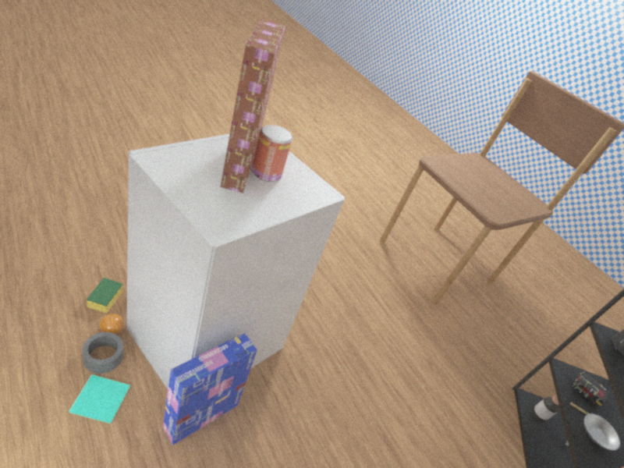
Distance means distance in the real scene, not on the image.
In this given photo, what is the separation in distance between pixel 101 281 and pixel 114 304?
84mm

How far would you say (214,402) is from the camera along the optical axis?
1.098 m

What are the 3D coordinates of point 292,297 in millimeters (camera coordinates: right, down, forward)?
(-56, 178, 1192)

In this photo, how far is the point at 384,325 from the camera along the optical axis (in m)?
1.620

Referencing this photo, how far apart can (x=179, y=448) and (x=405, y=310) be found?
3.210ft

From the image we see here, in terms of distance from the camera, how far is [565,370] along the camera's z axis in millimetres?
1405

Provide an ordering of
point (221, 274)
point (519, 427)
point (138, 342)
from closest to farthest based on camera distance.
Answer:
point (221, 274), point (138, 342), point (519, 427)

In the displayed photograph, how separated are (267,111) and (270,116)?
0.059 m

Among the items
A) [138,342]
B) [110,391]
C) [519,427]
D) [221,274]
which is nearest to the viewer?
[221,274]

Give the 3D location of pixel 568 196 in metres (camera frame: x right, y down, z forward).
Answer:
(1.496, -0.221, 2.484)

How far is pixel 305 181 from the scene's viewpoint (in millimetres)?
1033

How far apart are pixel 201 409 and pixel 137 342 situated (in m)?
0.339

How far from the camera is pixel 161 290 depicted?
101.6 centimetres

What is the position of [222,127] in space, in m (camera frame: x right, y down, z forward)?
(-0.501, -0.597, 2.386)

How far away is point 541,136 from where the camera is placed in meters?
1.702

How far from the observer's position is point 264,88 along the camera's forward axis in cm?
77.6

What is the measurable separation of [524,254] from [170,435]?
6.443ft

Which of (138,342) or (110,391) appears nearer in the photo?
(110,391)

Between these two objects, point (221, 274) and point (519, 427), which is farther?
point (519, 427)

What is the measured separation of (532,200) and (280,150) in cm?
125.4

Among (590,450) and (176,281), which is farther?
(590,450)

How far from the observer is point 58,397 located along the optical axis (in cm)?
111.1

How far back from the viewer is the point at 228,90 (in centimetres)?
275.9
